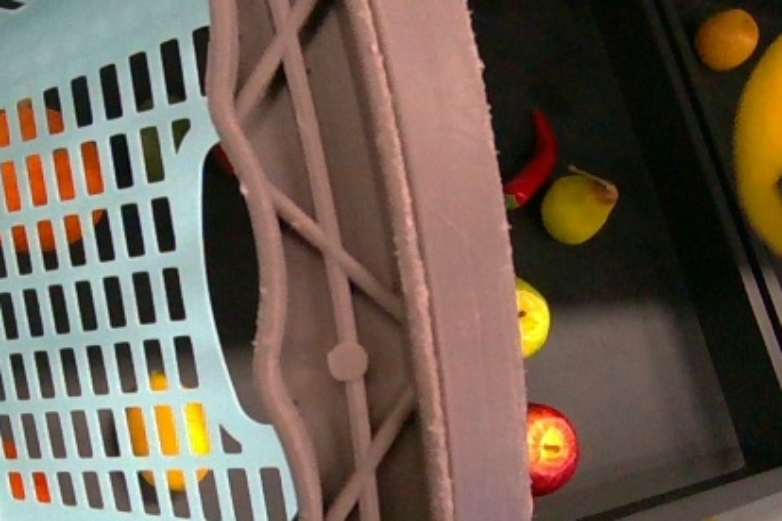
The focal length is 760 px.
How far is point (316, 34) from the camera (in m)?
0.07
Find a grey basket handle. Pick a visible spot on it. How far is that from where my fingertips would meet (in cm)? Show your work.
Where the fingertips would meet: at (398, 494), depth ~ 10.2 cm
Grey basket handle: at (391, 350), depth ~ 6.9 cm
Forward = object depth - fingertip depth = 6.9 - 10.2 = -3.3 cm
Right of the fingertips ~ -0.3 cm
Down from the fingertips ~ -2.0 cm
Straight-line distance = sqrt(forward**2 + right**2 + down**2) = sqrt((-3.3)**2 + (-0.3)**2 + (-2.0)**2) = 3.9 cm
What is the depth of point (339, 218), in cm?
7.0
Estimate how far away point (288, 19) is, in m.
0.07
